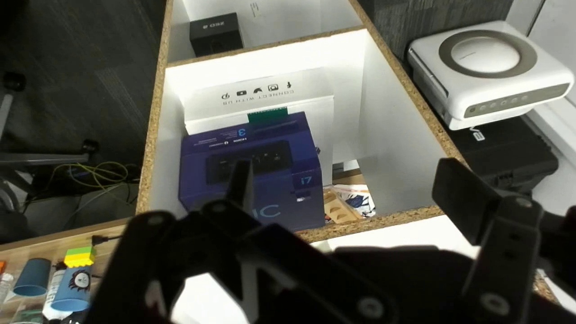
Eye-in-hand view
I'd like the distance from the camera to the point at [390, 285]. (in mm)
Approximately 82 millimeters.

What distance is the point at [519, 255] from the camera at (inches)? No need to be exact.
3 inches or so.

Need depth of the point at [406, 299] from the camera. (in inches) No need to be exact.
It's roughly 3 inches from the lens.

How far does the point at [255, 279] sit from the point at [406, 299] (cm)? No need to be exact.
approx 4 centimeters

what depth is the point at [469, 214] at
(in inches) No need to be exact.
5 inches, roughly.

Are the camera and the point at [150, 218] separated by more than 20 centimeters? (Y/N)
N

